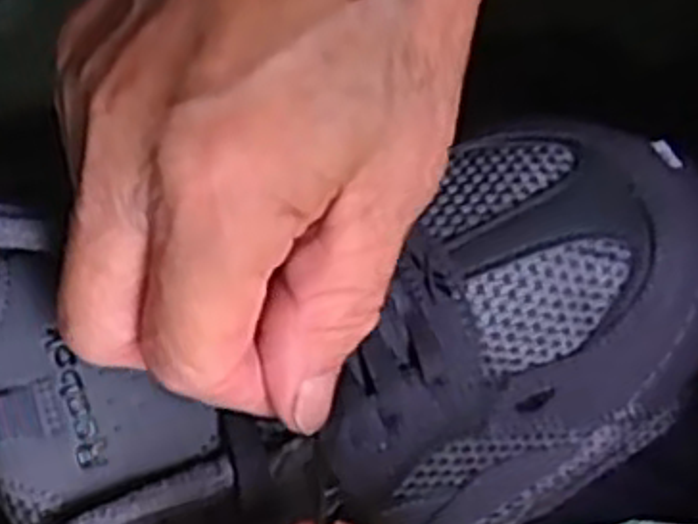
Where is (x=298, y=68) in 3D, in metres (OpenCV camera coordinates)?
(-0.009, -0.035, 0.214)

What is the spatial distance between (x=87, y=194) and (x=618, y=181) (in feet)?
0.484

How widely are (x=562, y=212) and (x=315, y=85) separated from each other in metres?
0.112

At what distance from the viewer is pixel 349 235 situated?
23.8cm

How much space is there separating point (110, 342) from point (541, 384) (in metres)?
0.121

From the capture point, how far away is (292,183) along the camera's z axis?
214 mm

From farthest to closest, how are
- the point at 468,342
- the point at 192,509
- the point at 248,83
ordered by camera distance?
1. the point at 468,342
2. the point at 192,509
3. the point at 248,83

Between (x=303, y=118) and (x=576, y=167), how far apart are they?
12.1 centimetres

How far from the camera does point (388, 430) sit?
28.9cm

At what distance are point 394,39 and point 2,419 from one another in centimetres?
12.3

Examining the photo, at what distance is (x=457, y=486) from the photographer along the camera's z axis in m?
0.310

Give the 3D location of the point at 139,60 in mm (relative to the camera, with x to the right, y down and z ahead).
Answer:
(-40, -39, 223)

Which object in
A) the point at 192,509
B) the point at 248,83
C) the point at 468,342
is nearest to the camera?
the point at 248,83

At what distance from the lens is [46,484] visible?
0.265 meters

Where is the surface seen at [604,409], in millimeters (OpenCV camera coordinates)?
(70, 41, 325)

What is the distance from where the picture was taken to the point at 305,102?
214 millimetres

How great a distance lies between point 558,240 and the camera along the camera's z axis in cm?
30.5

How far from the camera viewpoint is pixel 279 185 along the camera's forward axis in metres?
0.213

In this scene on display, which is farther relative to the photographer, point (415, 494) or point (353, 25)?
point (415, 494)

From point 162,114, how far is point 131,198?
0.020 m

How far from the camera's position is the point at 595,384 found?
31.9 cm

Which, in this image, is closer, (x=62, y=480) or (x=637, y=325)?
(x=62, y=480)

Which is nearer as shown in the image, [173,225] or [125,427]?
[173,225]
